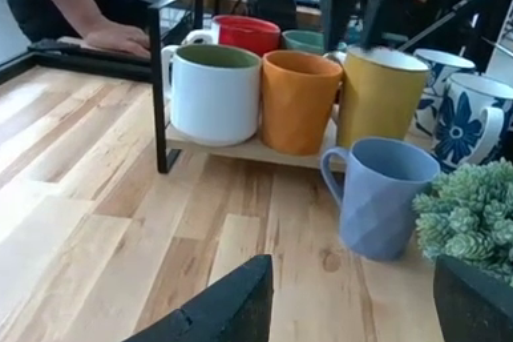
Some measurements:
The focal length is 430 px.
Question: If arms enter from the left and right edges of the photo and the nearer arm always does the grasp, should the left arm take the blue-grey mug at (384, 194)?
Answer: No.

Question: If only the left half of the picture were blacked out, would the yellow mug at (378, 95) be mostly blacked out too?
Answer: No.

Question: If you cropped rows off the top of the photo one at a time, which of the orange mug at (299, 99) or the red mug at (250, 32) would disappear first?
Answer: The red mug.

Question: Which would a vertical shutter slit moving right-to-left across the frame expose first, the orange mug at (299, 99) or the blue-grey mug at (384, 194)?
Answer: The blue-grey mug.

Question: Trading the positions of the yellow mug at (378, 95) and the red mug at (250, 32), which of them, the yellow mug at (378, 95) or the red mug at (250, 32), moves to the left?
Answer: The yellow mug.

Question: Reading the photo row by row from the bottom, which of the red mug at (250, 32) or the blue-grey mug at (384, 194) would you reach first?
Answer: The blue-grey mug.

